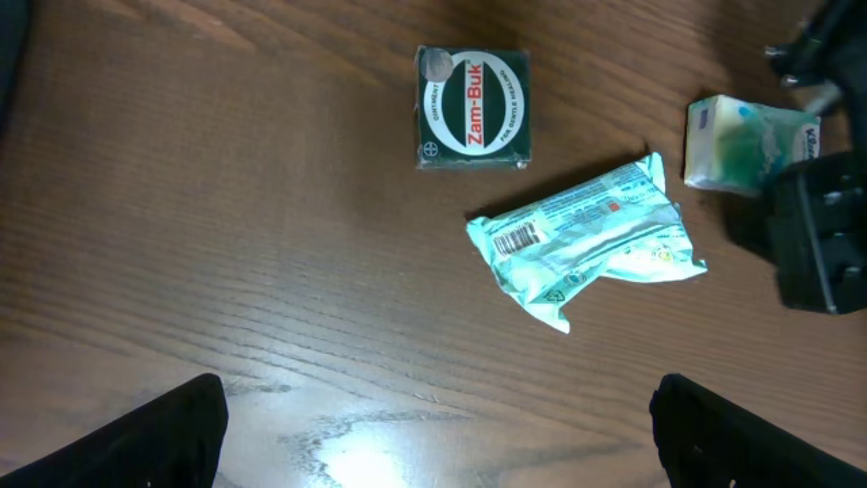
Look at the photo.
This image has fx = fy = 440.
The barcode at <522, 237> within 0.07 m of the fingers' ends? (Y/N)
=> N.
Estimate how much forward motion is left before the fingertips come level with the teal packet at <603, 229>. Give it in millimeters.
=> 149 mm more.
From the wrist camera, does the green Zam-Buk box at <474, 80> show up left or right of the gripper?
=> From what I can see, right.
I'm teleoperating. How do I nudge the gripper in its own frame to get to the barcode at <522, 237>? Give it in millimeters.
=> Using the gripper's own axes, the move from the fingertips to the barcode at <522, 237> is 47 mm to the right, 31 mm down and 150 mm forward.
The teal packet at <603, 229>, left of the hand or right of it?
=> I'd say right.
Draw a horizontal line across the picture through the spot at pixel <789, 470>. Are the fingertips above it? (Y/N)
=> Y.
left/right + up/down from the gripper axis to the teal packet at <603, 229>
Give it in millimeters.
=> The sideways and vertical offset from the gripper's axis to the teal packet at <603, 229> is 91 mm to the right and 26 mm down.
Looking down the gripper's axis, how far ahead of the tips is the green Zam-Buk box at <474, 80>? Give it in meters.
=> I'd say 0.182 m.
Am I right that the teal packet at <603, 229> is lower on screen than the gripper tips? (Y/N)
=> N.
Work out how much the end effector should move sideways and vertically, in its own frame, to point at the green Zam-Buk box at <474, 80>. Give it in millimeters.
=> You'd move 20 mm to the right and 47 mm up.
